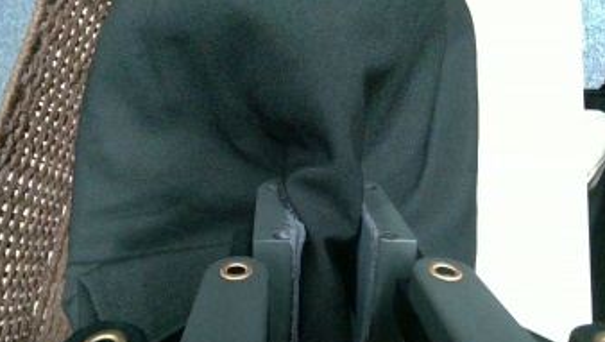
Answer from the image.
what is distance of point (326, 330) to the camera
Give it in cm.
8.6
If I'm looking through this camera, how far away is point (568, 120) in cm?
37.7
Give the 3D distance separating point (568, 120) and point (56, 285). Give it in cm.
52.8
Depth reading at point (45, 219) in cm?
36.8
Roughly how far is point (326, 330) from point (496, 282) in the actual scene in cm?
31.2
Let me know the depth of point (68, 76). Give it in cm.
37.8
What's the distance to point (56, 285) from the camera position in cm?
37.8
